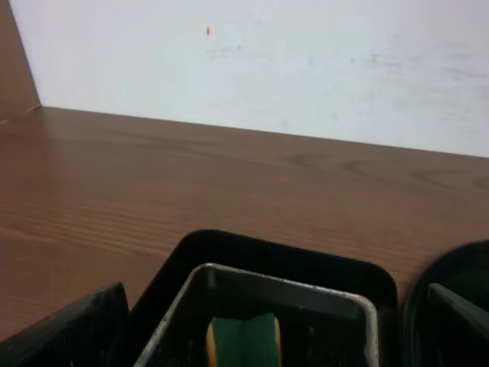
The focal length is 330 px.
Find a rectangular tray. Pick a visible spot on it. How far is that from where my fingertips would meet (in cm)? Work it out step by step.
Where the fingertips would meet: at (270, 301), depth ≈ 9.5 cm
Rectangular tray: at (326, 316), depth ≈ 28.4 cm
Ahead = object depth - fingertip depth = 28.4 - 9.5 = 18.9 cm
Right of the fingertips ≈ 4.6 cm
Down from the fingertips ≈ 8.0 cm
Total distance = sqrt(ahead^2 + right^2 + down^2) = sqrt(18.9^2 + 4.6^2 + 8.0^2) = 21.0 cm
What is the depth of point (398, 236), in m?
0.39
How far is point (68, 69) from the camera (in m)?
0.61
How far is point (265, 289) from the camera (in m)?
0.30
